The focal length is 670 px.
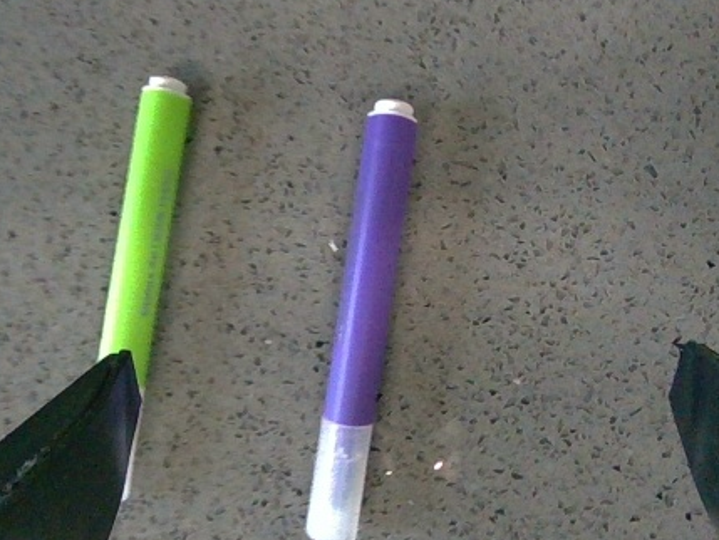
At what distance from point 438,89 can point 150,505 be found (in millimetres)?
156

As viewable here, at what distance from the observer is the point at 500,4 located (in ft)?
0.672

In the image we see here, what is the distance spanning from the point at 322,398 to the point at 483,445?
50 millimetres

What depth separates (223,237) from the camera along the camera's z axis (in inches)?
8.17

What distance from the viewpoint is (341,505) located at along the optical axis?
0.642 ft

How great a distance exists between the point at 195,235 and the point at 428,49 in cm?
9.3

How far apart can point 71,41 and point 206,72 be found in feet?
0.157

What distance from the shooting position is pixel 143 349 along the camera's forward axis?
0.202 meters

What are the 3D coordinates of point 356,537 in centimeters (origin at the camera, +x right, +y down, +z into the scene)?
(-0.1, 7.8, 20.0)

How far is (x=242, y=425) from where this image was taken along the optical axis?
0.207 metres

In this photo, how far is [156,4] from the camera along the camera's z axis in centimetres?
21.0

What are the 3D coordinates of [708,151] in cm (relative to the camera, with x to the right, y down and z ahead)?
(10.4, -3.6, 20.2)

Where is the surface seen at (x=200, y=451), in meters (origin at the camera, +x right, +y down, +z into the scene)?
(-0.049, 0.056, 0.207)

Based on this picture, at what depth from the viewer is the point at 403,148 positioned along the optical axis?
0.636 ft

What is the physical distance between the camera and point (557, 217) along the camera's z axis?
0.667ft

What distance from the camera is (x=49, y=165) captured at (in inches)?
8.29

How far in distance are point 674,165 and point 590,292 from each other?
1.81 inches

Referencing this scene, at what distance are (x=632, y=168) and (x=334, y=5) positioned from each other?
4.12 inches
